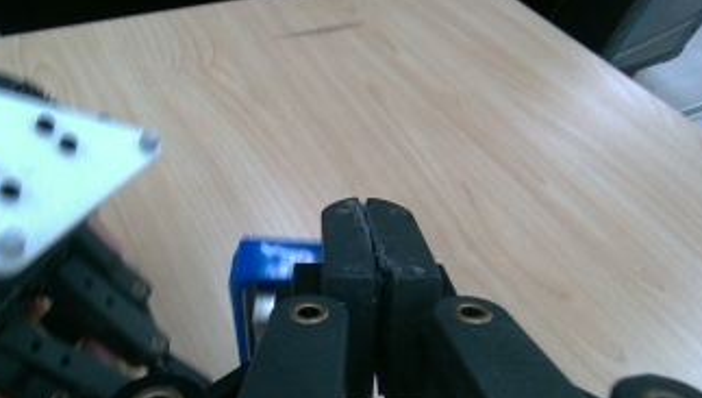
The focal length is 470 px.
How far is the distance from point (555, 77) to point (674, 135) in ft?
0.353

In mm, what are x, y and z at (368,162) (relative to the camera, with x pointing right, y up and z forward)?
(12, 25, 331)

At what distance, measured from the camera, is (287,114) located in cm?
35.1

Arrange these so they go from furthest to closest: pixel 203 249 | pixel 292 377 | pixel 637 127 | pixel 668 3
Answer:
1. pixel 668 3
2. pixel 637 127
3. pixel 203 249
4. pixel 292 377

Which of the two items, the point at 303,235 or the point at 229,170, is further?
the point at 229,170

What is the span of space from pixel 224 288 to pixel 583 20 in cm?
145.6

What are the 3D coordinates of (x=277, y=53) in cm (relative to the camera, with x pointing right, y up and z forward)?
(-6.3, 12.3, 40.1)

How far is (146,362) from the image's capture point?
169mm

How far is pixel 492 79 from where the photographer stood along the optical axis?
42.3 cm

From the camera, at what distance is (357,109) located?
36.7 centimetres

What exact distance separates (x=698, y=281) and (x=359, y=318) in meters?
0.317

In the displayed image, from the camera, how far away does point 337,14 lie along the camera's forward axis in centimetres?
45.8

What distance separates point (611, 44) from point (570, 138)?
3.947 feet

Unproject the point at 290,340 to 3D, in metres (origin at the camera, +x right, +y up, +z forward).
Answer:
(-0.008, -0.019, 0.064)

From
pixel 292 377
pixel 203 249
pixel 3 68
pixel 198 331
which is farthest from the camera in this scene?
pixel 3 68

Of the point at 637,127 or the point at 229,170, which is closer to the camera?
the point at 229,170

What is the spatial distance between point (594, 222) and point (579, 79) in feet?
0.579

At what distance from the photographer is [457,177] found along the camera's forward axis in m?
0.335

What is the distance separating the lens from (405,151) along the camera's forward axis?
34.4 centimetres

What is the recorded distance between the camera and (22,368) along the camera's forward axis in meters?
0.134

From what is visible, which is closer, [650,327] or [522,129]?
[650,327]

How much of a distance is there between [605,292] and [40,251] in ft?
0.963

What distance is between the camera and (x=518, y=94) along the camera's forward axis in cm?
41.3
